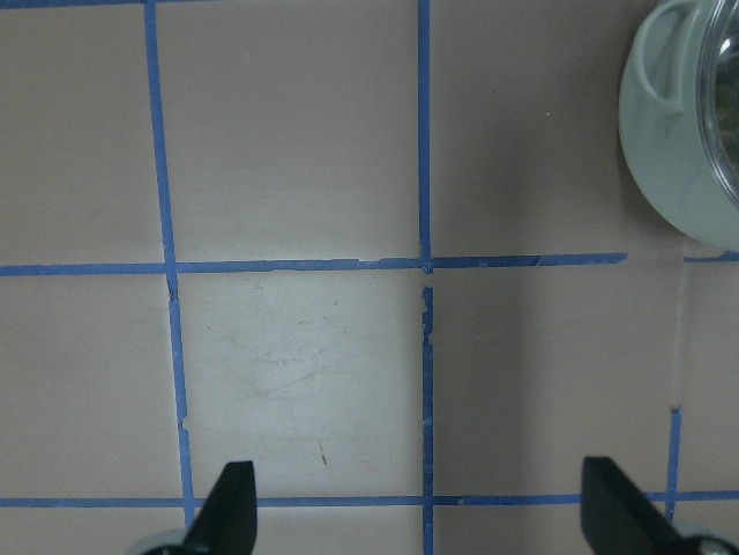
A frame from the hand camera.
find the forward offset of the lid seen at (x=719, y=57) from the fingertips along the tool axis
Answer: approx. 8.3 inches
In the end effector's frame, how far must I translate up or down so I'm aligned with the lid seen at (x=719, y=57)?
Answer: up by 7.1 inches
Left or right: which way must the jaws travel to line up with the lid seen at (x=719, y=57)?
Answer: right
